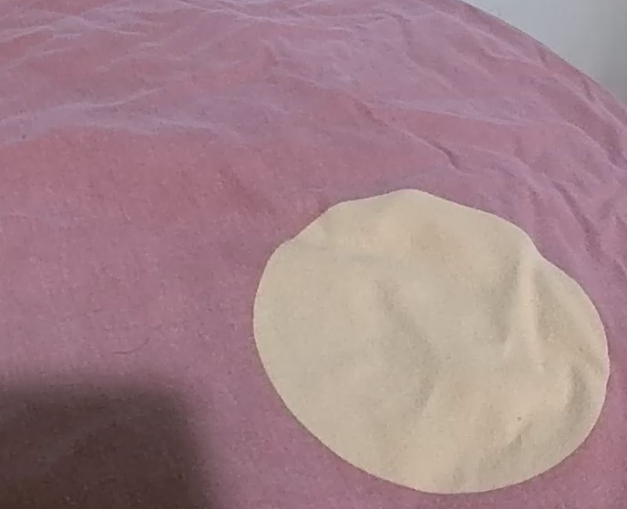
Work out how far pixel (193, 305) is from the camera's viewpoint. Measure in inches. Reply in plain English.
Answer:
Pixel (193, 305) sits 5.4 inches from the camera.
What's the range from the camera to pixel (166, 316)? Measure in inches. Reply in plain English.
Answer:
The estimated depth of pixel (166, 316) from the camera is 5.2 inches.
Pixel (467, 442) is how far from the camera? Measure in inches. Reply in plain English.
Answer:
From where the picture was taken, pixel (467, 442) is about 5.1 inches away.
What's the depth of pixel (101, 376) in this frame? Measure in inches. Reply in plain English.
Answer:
Relative to the camera, pixel (101, 376) sits at a depth of 4.6 inches.
